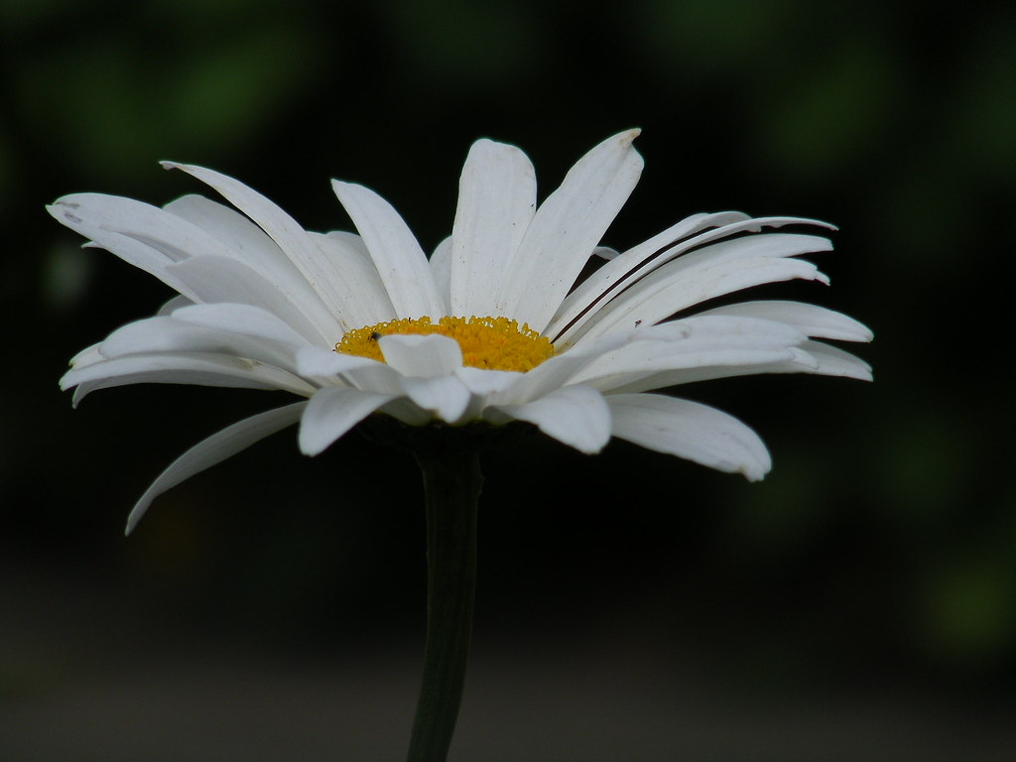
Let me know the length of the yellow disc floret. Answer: approx. 0.021 meters
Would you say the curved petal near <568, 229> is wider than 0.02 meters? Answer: nope
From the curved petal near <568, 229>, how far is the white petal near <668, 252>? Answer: approx. 0.021 meters
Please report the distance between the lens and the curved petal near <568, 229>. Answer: approx. 0.191 meters
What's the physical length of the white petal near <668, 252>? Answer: approx. 0.030 meters
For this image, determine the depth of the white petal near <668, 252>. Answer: approx. 0.173 meters
